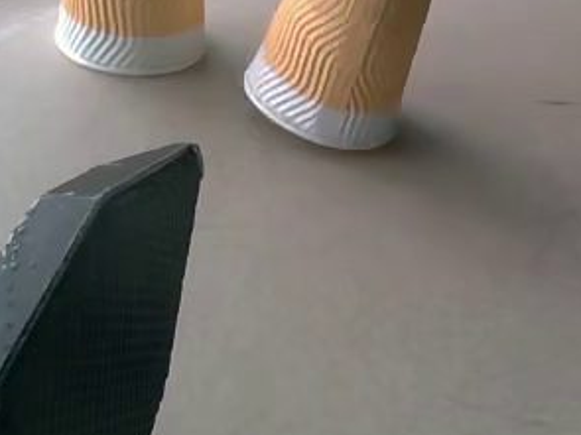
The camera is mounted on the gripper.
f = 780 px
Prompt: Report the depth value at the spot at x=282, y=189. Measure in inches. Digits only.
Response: 12.1

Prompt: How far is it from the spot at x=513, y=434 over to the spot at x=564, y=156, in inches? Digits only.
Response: 6.6

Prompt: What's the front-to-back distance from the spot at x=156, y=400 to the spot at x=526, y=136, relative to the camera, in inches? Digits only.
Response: 10.8

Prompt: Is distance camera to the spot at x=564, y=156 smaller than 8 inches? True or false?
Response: false

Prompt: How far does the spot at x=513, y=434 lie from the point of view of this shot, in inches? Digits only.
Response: 9.1

